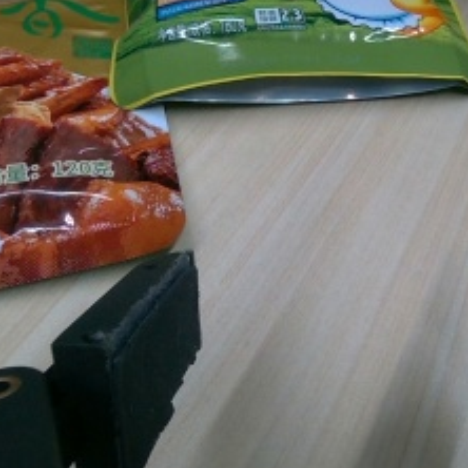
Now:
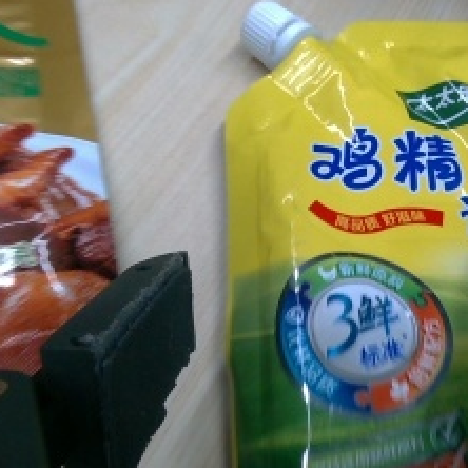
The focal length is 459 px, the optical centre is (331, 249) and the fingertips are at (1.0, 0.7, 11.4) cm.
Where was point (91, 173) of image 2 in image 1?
[155, 114]
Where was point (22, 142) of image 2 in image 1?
[100, 89]
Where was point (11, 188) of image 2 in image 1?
[93, 122]
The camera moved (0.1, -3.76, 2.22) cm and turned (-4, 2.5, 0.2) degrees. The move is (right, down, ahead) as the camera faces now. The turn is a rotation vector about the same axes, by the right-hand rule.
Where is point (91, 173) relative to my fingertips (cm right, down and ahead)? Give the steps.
Same point in image 1: (155, 114)
Lens distortion: small
Without the rotation = (155, 114) rotated by (4, -2.5, -0.2) degrees = (127, 76)
Shift in y = 76 - 173 = -97 px
Pixels from centre = 76 - 249 = -173 px
Depth = (focal length * move down - pixels from centre * move ahead) / shift = (459 * (-3.76) - (-173) * 2.22) / (-97) = (-1725.84 - (-384.06)) / (-97) = -1341.78 / (-97) = 13.8 cm
Right of the camera = (x - centre x) * depth / focal length = (91 - 331) * 13.8 / 459 = -7.2 cm
Down from the camera = (y - centre y) * depth / focal length = (173 - 249) * 13.8 / 459 = -2.3 cm
Offset = (right, down, depth) - fingertips = (-7.2, -2.3, 13.8) - (1.0, 0.7, 11.4) = (-8.2, -3.0, 2.4) cm
Between the fingers? no
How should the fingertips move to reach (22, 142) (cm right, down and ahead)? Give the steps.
Same point in image 1: (100, 89)
Lens distortion: small
Without the rotation = (100, 89) rotated by (4, -2.5, -0.2) degrees = (67, 49)
Shift in y = 49 - 142 = -93 px
Pixels from centre = 49 - 249 = -200 px
Depth = (focal length * move down - pixels from centre * move ahead) / shift = (459 * (-3.76) - (-200) * 2.22) / (-93) = (-1725.84 - (-444)) / (-93) = -1281.84 / (-93) = 13.8 cm
Right of the camera ≈ -9.4 cm
Down from the camera ≈ -3.3 cm
Offset = (right, down, depth) - fingertips = (-9.4, -3.3, 13.8) - (1.0, 0.7, 11.4) = (-10.4, -4.0, 2.4) cm
Between the fingers? no
